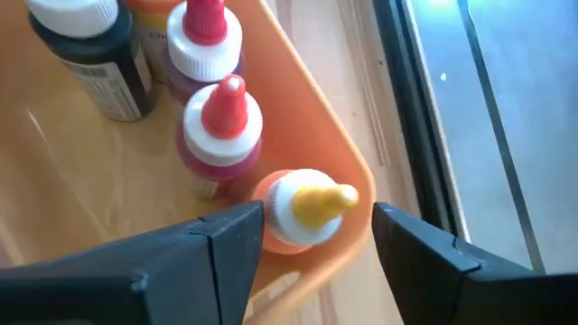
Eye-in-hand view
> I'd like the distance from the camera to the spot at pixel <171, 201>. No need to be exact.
18 cm
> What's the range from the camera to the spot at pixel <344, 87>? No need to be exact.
24 cm
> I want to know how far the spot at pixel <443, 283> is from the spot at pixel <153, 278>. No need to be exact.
6 cm
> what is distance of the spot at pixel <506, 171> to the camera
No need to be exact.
129 cm
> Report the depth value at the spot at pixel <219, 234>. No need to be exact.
6 cm
